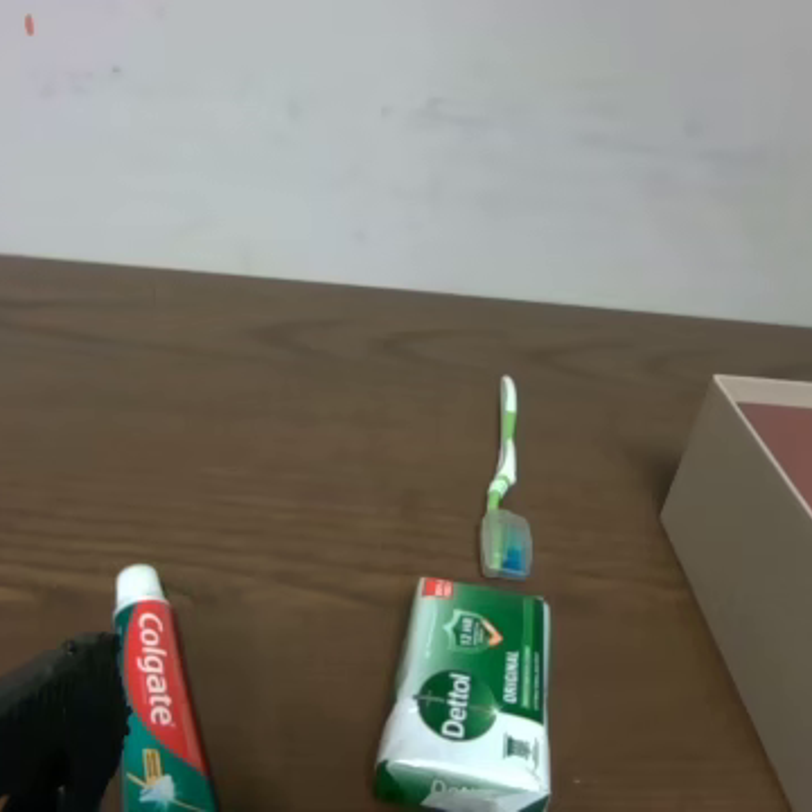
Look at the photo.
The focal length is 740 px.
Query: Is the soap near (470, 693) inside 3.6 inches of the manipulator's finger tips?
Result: nope
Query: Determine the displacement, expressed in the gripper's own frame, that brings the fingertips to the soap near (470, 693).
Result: 0.2 inches right; 5.1 inches down; 4.5 inches forward
